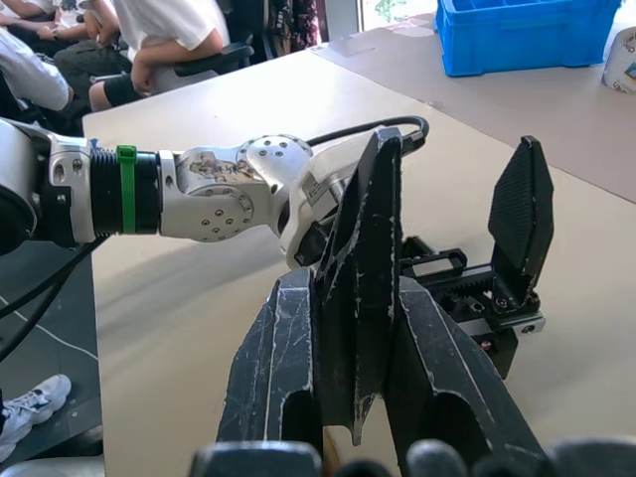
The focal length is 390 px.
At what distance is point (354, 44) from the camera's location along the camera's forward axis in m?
0.70

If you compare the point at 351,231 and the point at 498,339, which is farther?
the point at 498,339

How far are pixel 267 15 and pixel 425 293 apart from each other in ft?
4.80

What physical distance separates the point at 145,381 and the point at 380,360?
21.1 centimetres

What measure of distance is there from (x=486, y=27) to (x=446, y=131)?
0.17m

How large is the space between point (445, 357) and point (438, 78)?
52.9 cm

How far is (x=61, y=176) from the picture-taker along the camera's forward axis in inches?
8.90

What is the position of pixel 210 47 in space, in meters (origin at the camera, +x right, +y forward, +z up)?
(-0.300, 1.080, 0.540)

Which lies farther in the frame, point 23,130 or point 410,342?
point 23,130

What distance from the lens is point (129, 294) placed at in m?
0.30

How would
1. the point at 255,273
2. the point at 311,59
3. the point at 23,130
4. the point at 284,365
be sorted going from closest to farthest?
the point at 284,365
the point at 23,130
the point at 255,273
the point at 311,59

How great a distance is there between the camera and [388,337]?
71 mm

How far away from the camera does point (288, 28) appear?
4.595 ft

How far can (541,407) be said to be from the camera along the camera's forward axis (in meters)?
0.18

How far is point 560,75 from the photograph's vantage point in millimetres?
466

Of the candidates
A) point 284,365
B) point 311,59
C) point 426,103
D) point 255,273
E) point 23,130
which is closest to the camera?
point 284,365

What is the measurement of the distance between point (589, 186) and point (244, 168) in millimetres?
268

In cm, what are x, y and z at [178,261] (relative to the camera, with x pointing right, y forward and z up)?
(-11.3, 31.6, -1.8)

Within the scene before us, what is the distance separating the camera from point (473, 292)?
18.5 cm

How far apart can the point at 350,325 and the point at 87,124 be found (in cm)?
65.1

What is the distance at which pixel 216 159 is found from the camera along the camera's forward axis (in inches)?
10.13

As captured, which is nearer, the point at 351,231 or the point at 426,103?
the point at 351,231

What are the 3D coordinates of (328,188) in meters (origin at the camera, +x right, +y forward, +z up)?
(0.005, 0.189, 0.025)
